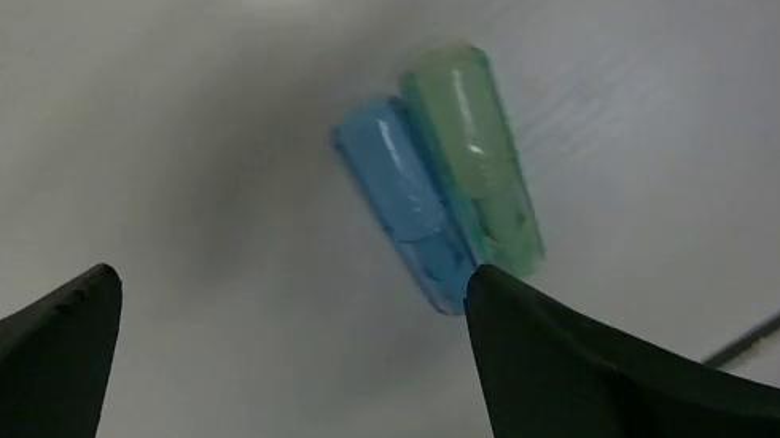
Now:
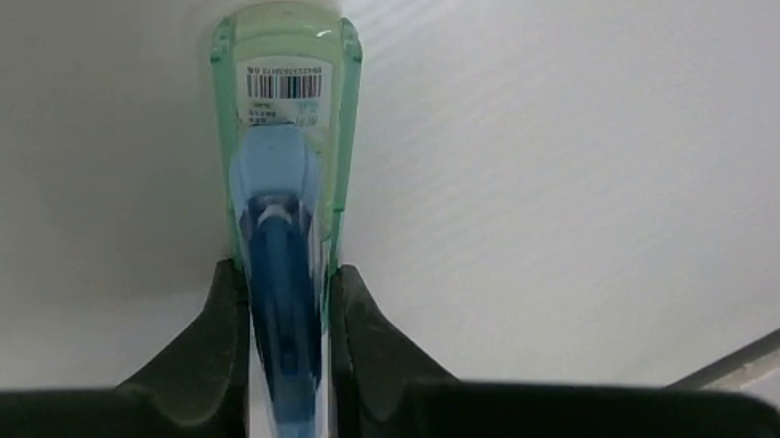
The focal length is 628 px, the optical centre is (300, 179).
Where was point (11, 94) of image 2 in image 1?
[178, 114]
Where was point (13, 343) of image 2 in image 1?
[185, 279]
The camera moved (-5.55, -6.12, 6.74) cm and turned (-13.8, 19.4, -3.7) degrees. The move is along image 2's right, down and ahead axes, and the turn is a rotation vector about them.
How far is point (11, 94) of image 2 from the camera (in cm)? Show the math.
Same point in image 1: (178, 114)
Lens distortion: small
Without the rotation = (178, 114) rotated by (13.8, -19.4, 3.7) degrees = (-75, -86)
Disparity in y = -86 - 94 = -180 px
Pixels from centre = -86 - 179 = -265 px
Depth = (focal length · move down - pixels from centre · move ahead) / disparity = (628 · (-6.12) - (-265) · 6.74) / (-180) = (-3843.36 - (-1786.1)) / (-180) = -2057.26 / (-180) = 11.4 cm
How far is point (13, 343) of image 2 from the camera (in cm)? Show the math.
Same point in image 1: (185, 279)
Lens distortion: small
Without the rotation = (185, 279) rotated by (13.8, -19.4, 3.7) degrees = (-60, 112)
Disparity in y = 112 - 343 = -231 px
Pixels from centre = 112 - 179 = -67 px
Depth = (focal length · move down - pixels from centre · move ahead) / disparity = (628 · (-6.12) - (-67) · 6.74) / (-231) = (-3843.36 - (-451.58)) / (-231) = -3391.78 / (-231) = 14.7 cm
